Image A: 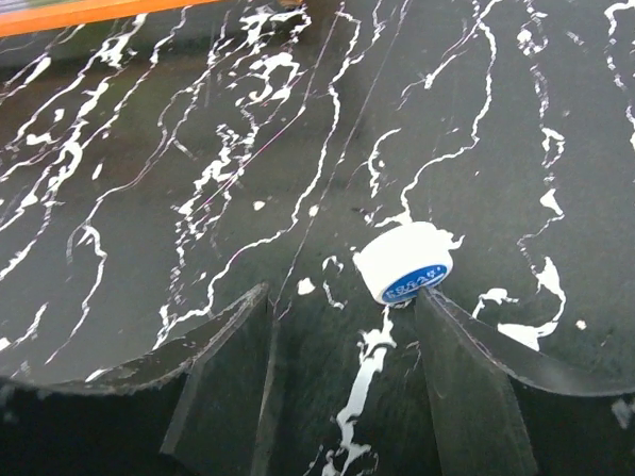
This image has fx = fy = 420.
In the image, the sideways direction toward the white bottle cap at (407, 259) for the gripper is right.
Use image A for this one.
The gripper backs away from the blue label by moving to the left.
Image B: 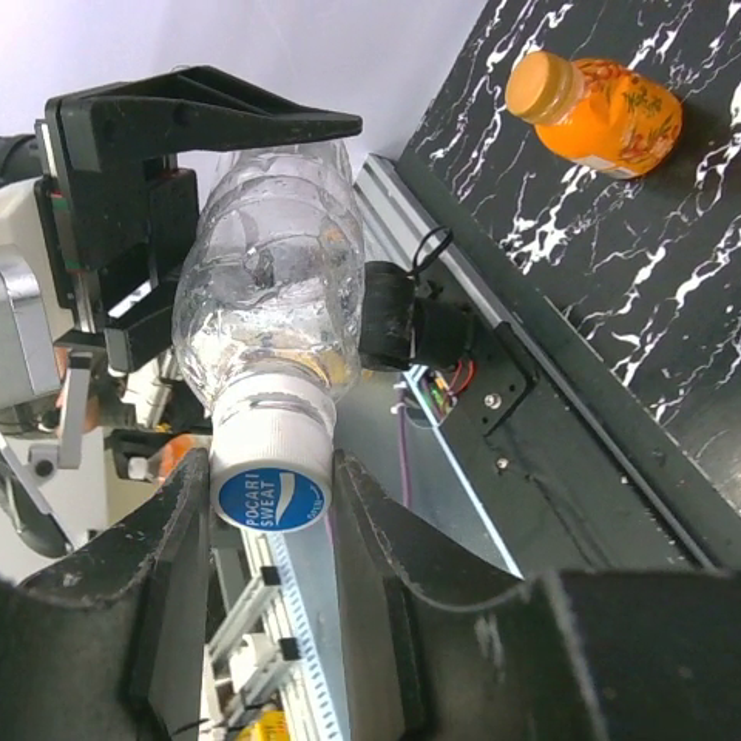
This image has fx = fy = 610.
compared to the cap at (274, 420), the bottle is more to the right in this shot.
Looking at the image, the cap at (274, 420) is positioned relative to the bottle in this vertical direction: down.
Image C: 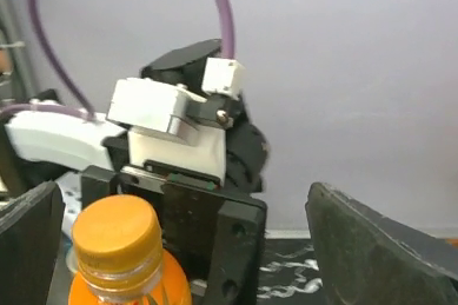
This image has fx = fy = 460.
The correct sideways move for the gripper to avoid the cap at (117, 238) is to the right.
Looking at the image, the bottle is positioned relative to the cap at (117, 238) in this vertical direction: down.
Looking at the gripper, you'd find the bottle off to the left in this shot.
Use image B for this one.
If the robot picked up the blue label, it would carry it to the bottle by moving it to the right in the frame.
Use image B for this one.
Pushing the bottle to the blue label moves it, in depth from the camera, closer
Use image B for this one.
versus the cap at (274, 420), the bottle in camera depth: farther
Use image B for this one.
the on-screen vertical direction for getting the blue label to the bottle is up
